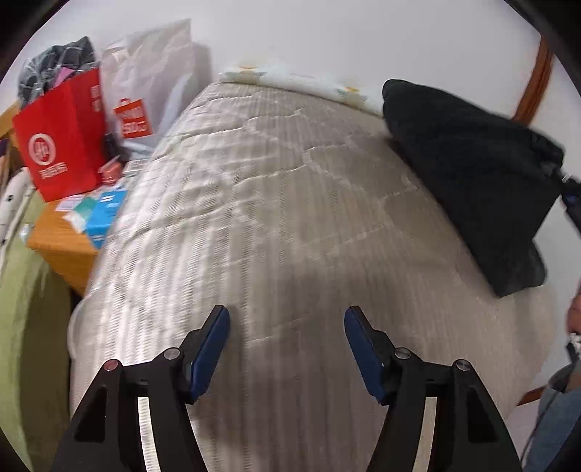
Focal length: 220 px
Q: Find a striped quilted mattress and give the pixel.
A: (276, 203)
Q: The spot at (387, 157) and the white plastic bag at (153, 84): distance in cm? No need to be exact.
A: 45 cm.
